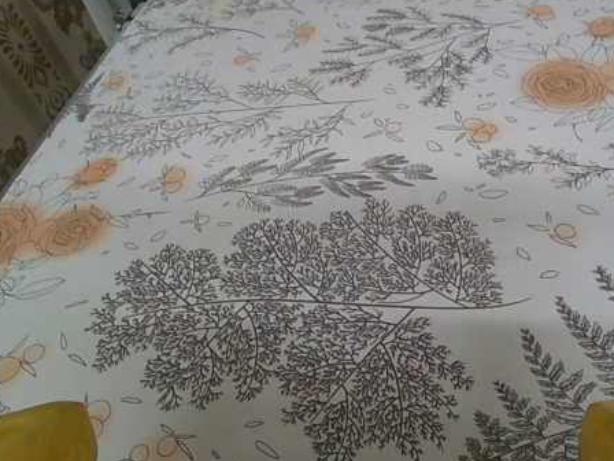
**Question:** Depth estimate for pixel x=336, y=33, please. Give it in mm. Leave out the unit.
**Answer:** 320

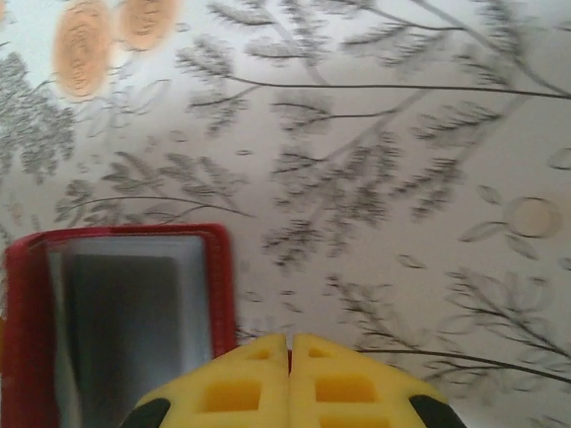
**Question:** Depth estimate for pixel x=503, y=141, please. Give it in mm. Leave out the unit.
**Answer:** 83

